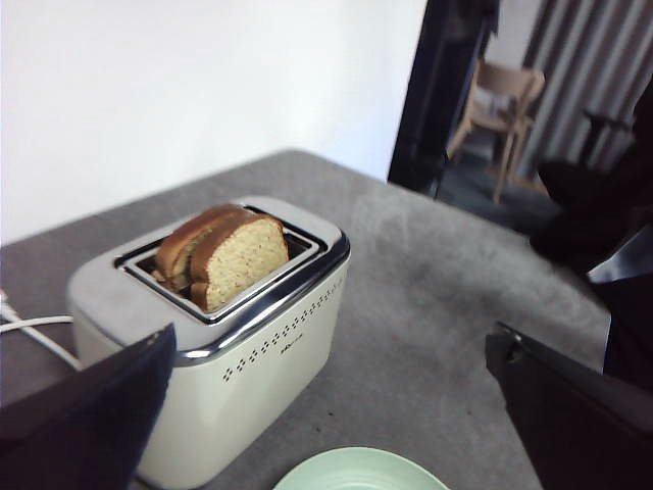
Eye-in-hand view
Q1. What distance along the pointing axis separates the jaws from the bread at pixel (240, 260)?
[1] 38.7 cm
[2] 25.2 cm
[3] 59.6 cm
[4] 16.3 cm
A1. 2

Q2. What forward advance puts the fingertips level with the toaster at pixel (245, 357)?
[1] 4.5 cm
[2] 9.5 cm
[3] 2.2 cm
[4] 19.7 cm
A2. 4

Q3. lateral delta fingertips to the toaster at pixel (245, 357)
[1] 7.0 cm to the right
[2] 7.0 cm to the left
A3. 2

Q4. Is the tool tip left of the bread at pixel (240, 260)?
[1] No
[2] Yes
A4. 1

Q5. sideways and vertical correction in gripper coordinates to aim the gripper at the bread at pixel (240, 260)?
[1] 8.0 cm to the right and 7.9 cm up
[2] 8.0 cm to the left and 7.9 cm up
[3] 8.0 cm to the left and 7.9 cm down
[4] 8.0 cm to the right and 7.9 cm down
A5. 3

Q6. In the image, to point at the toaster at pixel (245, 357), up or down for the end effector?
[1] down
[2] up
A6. 1

